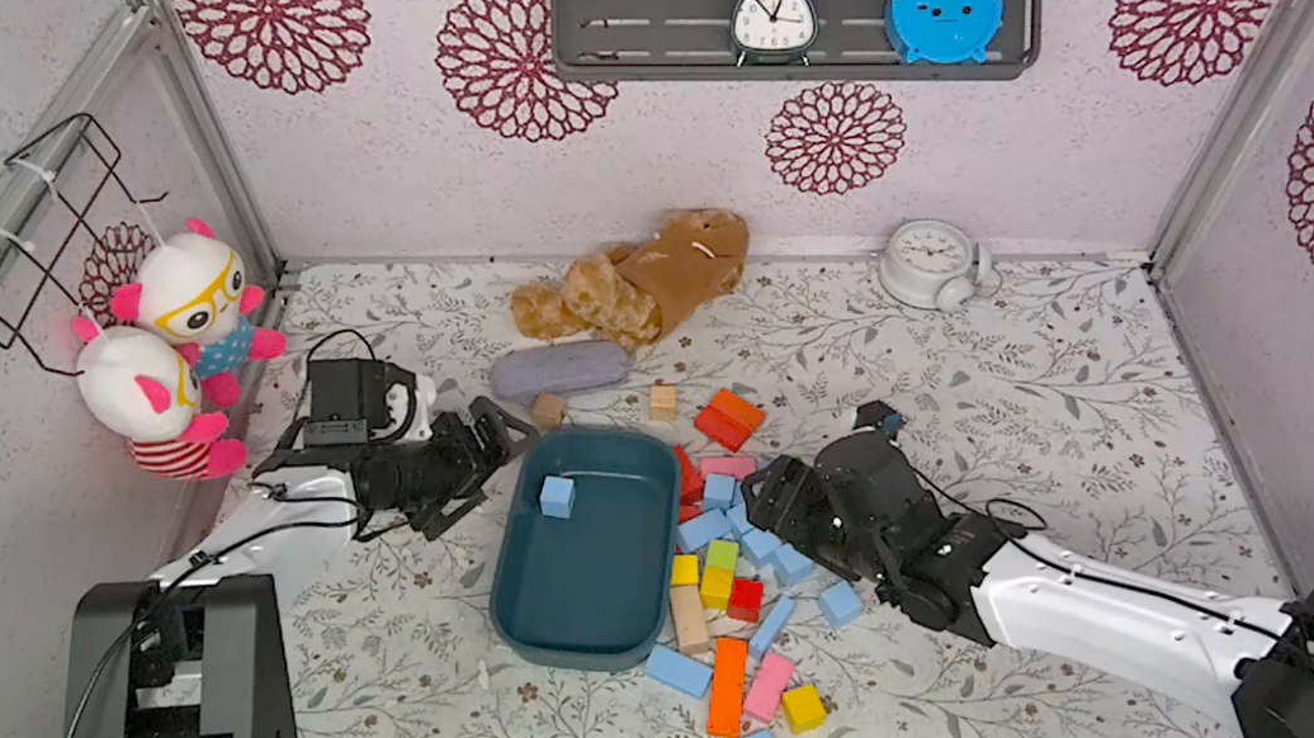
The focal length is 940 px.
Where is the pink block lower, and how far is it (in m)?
(776, 672), 0.889 m
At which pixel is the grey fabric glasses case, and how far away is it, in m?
(521, 370), 1.086 m
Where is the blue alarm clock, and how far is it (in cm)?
(946, 0), 91.6 cm
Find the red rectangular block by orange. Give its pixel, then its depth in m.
(727, 420), 1.074 m
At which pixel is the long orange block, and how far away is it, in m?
(731, 679), 0.880 m
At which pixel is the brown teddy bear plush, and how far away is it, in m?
(637, 291), 1.078 m
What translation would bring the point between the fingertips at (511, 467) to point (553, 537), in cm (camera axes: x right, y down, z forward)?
3.3, 8.0, 6.1
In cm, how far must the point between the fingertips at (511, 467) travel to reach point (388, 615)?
19.3
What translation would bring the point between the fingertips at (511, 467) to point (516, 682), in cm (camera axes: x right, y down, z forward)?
1.0, 20.0, -3.2
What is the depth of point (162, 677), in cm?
50.2
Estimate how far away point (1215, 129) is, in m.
1.12
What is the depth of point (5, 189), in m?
0.78
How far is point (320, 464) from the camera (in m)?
0.67
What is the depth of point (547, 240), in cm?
126.0
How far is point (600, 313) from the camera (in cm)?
102.3
